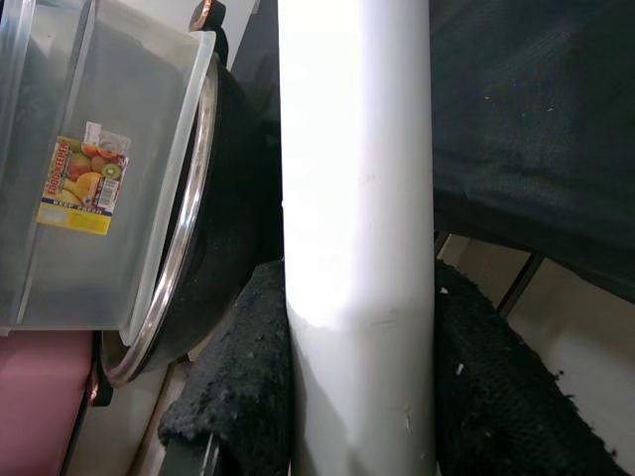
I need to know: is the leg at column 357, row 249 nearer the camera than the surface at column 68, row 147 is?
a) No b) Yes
b
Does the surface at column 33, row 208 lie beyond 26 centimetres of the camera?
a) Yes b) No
a
